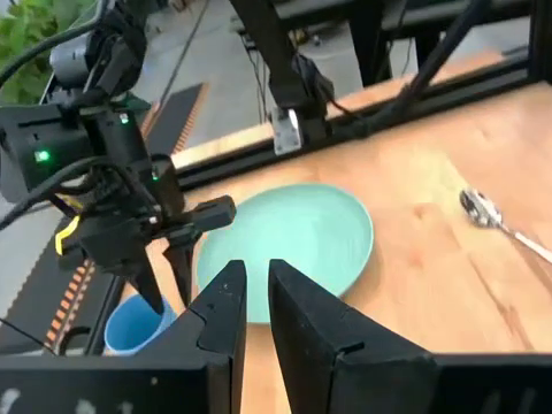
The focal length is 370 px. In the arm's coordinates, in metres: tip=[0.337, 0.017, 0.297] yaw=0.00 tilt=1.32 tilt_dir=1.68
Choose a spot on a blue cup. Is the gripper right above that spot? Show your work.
Blue cup: pixel (135, 327)
Spot straight below the gripper: below the picture
Error right in the picture ≈ -0.219 m
Error up in the picture ≈ 0.192 m
Picture right, in the arm's axes = (cos(yaw), sin(yaw)) = (cos(0.00), sin(0.00)) = (1.000, 0.000)
Picture up, in the arm's axes = (-sin(yaw), cos(yaw)) = (0.000, 1.000)
Move = error right × picture right + error up × picture up = -0.219 × (1.000, 0.000) + 0.192 × (0.000, 1.000) = (-0.219, 0.192) m
Goal = tip + move = (0.337, 0.017) + (-0.219, 0.192) = (0.118, 0.209) m
Length of the move = √((-0.219)² + 0.192²) = 0.291 m
Lined up (within 0.02 m)? 0.291 ≥ 0.02, so no
